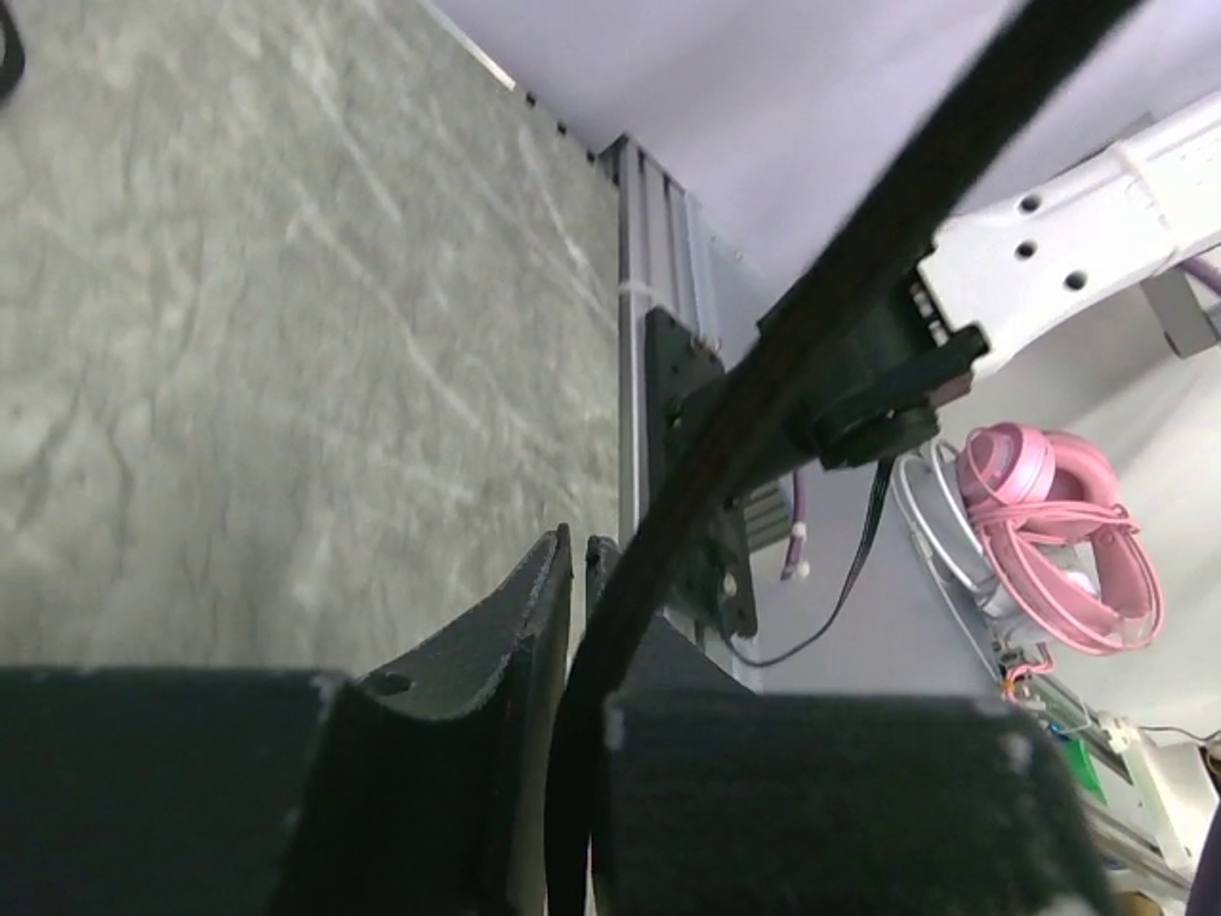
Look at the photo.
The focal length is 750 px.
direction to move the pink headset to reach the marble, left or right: left
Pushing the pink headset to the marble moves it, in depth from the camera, closer
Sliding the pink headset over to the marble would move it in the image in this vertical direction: up.
